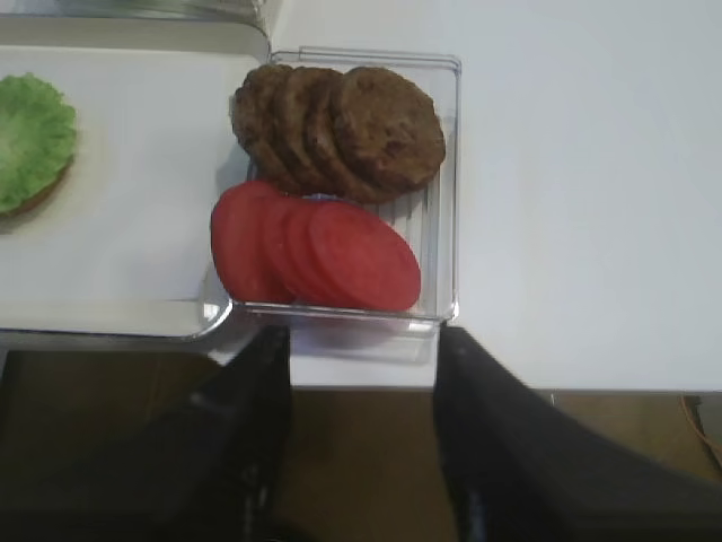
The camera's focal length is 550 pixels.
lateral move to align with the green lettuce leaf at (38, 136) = 23 centimeters to the left.
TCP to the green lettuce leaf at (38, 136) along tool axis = 29 centimeters.
